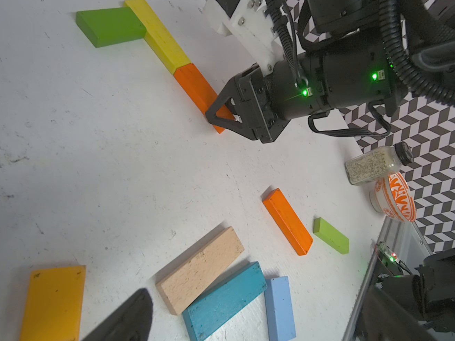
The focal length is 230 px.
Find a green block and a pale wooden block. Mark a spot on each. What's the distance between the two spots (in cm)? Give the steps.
Green block: at (109, 26), depth ≈ 24.5 cm
Pale wooden block: at (188, 281), depth ≈ 21.1 cm
Difference in the image plane ≈ 25.4 cm
Depth difference = 24.5 - 21.1 = 3.4 cm
Straight-line distance = √(difference in the image plane² + depth difference²) = √(25.4² + 3.4²) = 25.6 cm
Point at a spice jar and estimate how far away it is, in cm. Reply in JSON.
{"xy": [379, 163], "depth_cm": 43.7}
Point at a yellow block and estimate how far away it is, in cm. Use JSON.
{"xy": [52, 317], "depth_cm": 14.9}
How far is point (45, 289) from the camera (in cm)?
15.1
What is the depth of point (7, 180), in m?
0.168
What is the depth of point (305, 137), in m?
0.443
